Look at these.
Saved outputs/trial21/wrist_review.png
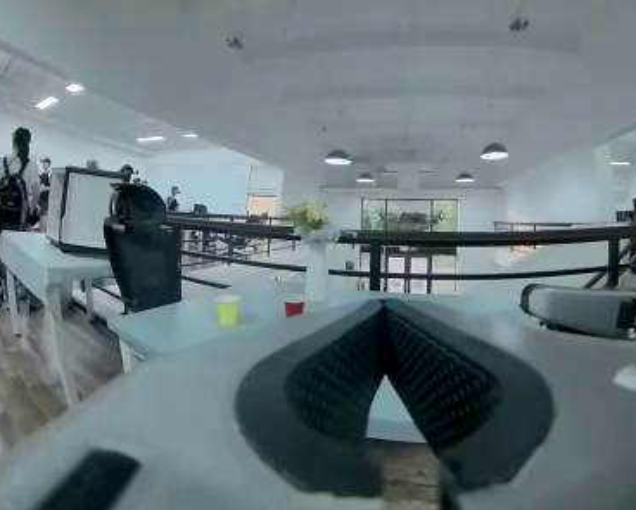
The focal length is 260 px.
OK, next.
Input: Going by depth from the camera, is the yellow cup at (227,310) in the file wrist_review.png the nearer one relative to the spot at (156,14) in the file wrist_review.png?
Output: Yes
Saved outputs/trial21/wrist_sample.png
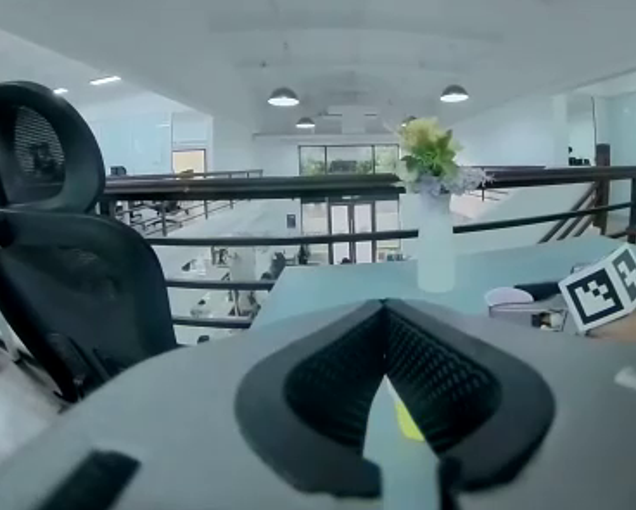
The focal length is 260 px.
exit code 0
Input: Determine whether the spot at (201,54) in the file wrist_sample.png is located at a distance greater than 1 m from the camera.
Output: Yes
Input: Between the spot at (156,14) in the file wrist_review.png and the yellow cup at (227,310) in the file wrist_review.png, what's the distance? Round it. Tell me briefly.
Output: That's roughly 3.5 m.
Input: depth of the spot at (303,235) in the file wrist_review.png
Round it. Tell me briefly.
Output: The camera is 1.1 m from the spot at (303,235) in the file wrist_review.png.
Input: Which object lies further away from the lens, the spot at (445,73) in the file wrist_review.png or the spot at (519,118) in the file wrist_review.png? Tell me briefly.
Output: The spot at (519,118) in the file wrist_review.png.
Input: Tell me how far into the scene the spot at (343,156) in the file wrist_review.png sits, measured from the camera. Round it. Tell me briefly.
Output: About 4.5 m from the camera.
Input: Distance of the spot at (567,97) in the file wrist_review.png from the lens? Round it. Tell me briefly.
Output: Maybe 2.3 m.
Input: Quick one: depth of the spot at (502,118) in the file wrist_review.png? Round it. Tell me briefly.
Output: I'd estimate 3.8 m.
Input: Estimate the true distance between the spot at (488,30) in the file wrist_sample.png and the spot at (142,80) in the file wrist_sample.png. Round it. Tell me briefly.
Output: Roughly 5.3 m in a straight line.
